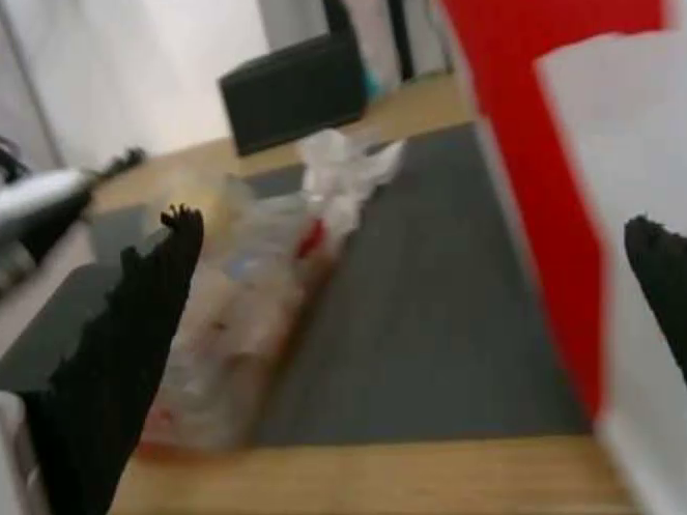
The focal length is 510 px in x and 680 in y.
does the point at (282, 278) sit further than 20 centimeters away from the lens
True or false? true
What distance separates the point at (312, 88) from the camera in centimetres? Around 72.6 centimeters.
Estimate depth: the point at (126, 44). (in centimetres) I'd estimate 95.1 centimeters.
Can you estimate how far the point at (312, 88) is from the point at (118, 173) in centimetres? That's roughly 46.4 centimeters.
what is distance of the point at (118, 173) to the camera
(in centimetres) Close to 98.0 centimeters.
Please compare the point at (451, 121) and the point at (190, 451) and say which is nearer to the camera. The point at (190, 451) is the nearer one.
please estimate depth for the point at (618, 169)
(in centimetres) I'd say 14.2 centimeters.
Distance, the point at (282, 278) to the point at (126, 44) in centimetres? About 76.2 centimeters, straight-line.
